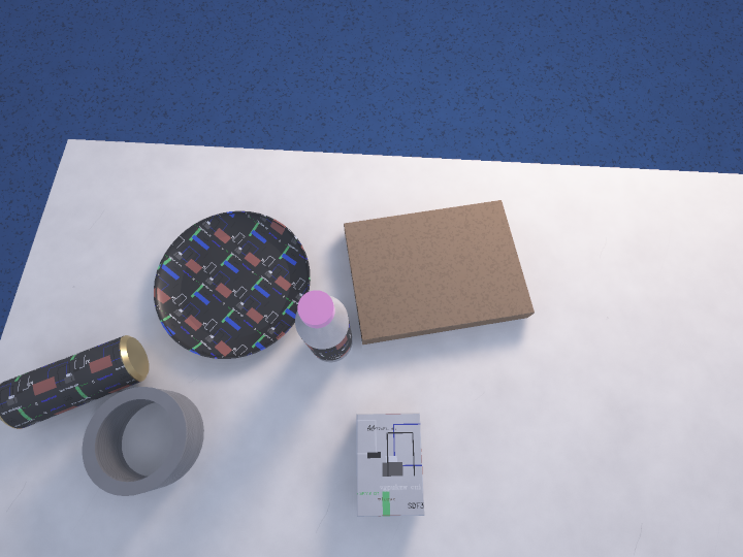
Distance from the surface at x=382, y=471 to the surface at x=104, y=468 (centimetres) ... 26.8
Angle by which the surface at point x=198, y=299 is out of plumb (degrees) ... 90
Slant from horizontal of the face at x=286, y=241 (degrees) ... 26
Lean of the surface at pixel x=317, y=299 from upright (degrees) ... 90
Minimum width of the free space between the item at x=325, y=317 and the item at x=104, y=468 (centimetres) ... 13.8
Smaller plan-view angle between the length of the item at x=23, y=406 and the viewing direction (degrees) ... 67
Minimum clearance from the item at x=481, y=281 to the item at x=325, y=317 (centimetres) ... 1.0
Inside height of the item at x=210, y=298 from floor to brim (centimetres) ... 1.3
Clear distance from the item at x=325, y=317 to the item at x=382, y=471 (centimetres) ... 6.3
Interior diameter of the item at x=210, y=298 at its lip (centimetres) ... 17.9
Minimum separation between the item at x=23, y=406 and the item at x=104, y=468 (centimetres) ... 0.9
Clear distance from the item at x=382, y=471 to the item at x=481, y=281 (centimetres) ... 7.7
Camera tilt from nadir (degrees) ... 19
